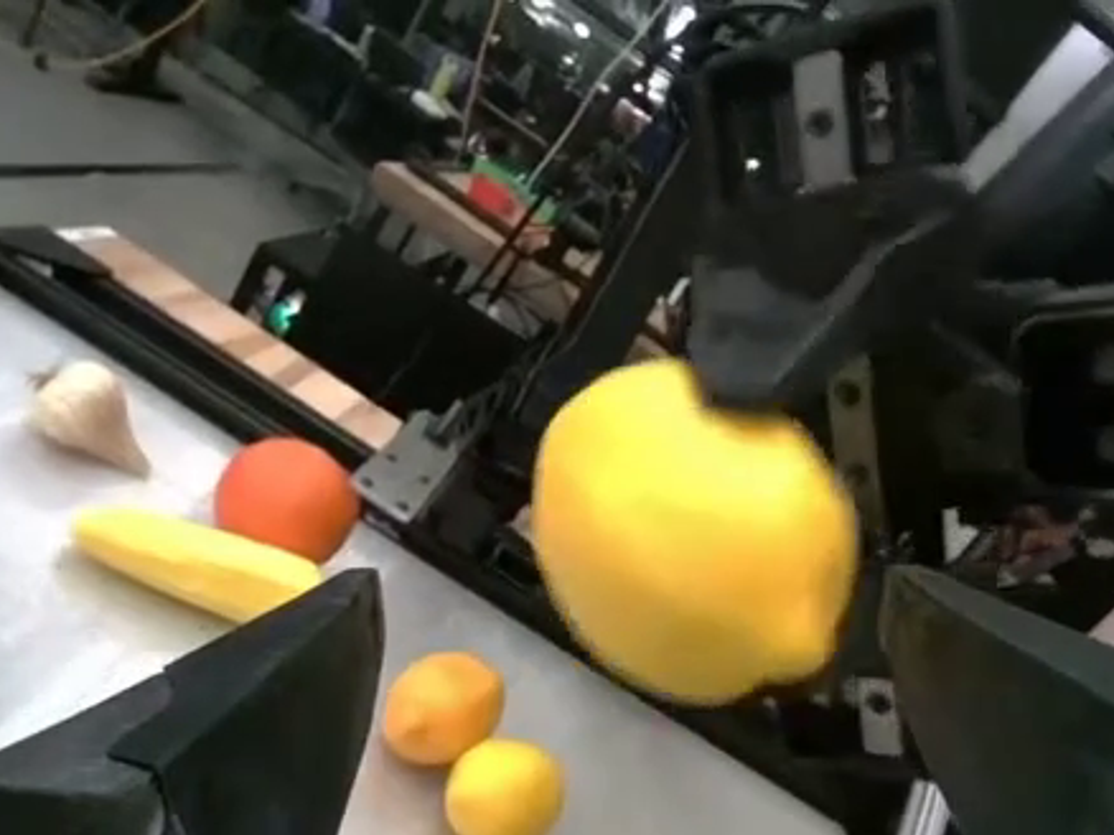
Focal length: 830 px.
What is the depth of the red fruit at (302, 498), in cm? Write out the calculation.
Real size ~ 7.2 cm
Endpoints: (224, 471), (354, 517)
Size in pixels = sqrt((354 - 224)**2 + (517 - 471)**2) = 138 px
Distance = focal length * real size / size in pixels = 830 * 7.2 / 138 = 43.3 cm
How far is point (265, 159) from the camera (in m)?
4.317
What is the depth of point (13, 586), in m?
0.359
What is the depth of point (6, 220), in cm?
234.8
